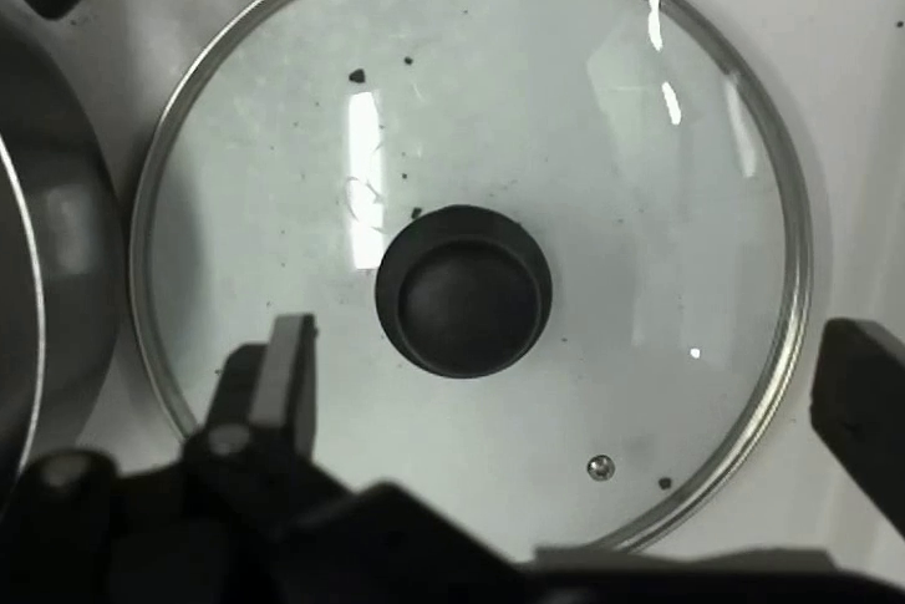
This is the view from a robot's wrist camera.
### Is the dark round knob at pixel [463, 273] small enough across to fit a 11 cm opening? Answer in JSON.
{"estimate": true}

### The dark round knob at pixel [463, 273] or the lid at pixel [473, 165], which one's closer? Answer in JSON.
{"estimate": "dark round knob"}

